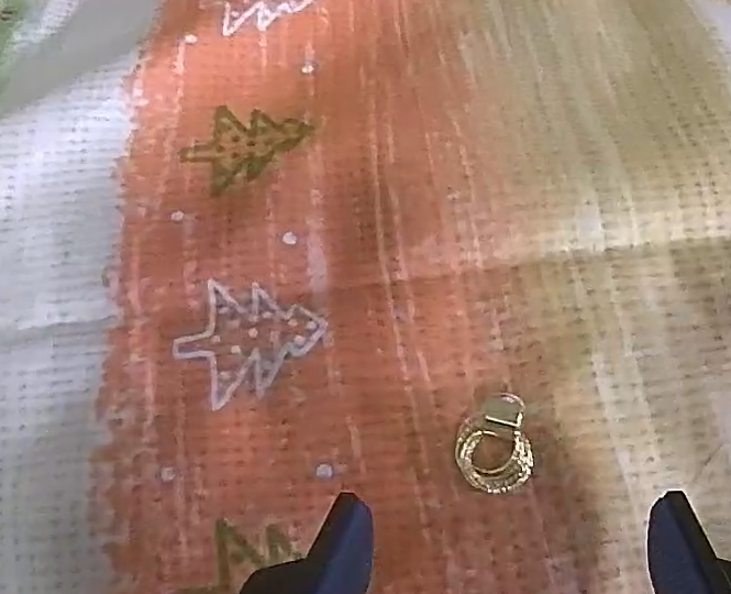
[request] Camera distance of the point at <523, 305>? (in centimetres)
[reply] 17.8 centimetres
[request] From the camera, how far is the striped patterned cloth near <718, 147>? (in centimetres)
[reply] 19.7 centimetres
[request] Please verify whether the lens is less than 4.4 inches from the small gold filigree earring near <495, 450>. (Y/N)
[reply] N
